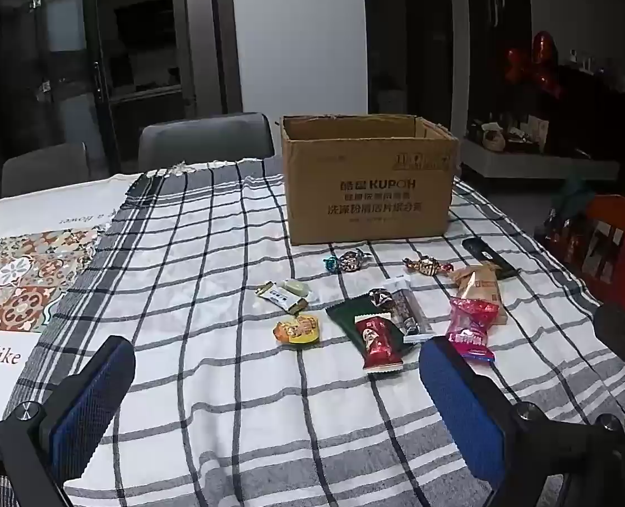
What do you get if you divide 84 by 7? Dividing 84 by 7 gives 12.
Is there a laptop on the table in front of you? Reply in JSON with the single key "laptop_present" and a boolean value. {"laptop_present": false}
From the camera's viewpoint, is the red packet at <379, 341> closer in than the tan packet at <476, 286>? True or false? true
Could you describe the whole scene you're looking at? I'm looking at a table covered with a black-and-white checked cloth, with an assortment of small wrapped snacks scattered across it and an open cardboard box behind them. Grey chairs stand on the far side, and the room beyond is fairly dark. My two gripper fingers reach in from the lower left and right.
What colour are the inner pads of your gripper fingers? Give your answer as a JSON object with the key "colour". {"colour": "blue"}
